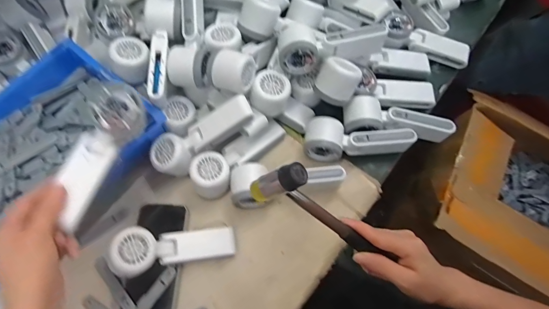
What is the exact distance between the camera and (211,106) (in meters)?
0.512

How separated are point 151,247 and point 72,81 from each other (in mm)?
304

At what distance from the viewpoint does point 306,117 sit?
0.535m

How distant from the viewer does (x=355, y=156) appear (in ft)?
1.699

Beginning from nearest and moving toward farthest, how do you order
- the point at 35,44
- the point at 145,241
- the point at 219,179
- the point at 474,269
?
the point at 145,241, the point at 219,179, the point at 35,44, the point at 474,269

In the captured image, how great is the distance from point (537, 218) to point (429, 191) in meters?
0.312

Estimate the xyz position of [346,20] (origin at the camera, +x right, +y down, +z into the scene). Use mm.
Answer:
(129, -243, 584)

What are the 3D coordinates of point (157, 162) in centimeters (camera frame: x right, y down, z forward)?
(-17.3, 1.1, 47.4)

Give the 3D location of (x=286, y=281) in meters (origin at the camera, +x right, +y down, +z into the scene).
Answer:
(0.016, 0.177, 0.457)

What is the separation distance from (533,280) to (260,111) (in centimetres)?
67.6

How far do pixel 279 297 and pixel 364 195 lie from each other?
19.2cm

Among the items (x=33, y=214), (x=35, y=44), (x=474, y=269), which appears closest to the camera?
(x=33, y=214)

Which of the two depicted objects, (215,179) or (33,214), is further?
(215,179)

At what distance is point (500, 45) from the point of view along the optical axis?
0.932 meters

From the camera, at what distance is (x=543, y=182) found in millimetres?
872

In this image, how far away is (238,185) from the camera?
1.553ft

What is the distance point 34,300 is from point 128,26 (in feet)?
1.293

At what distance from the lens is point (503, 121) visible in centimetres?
80.7

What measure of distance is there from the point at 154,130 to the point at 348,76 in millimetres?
293

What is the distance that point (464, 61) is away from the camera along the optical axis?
57.3cm

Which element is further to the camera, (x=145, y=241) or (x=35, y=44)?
(x=35, y=44)

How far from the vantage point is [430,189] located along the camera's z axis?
78.2 cm
